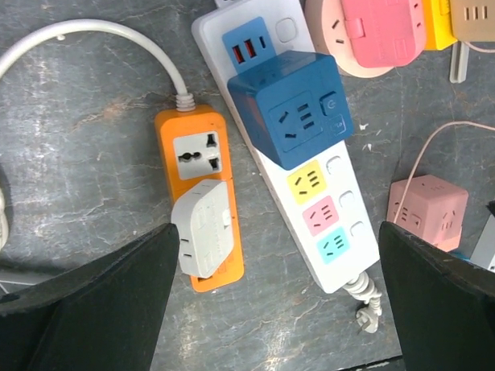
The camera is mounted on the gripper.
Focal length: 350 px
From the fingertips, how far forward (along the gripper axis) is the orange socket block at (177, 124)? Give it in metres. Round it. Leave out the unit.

0.11

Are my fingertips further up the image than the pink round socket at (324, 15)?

no

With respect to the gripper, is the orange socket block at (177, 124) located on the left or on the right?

left

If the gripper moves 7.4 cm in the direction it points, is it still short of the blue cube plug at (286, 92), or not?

yes

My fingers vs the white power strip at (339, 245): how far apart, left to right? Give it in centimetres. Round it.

right by 6

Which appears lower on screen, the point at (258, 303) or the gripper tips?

the point at (258, 303)

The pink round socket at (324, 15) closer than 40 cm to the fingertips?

yes

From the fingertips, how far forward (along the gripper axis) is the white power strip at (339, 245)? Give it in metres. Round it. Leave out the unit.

0.10

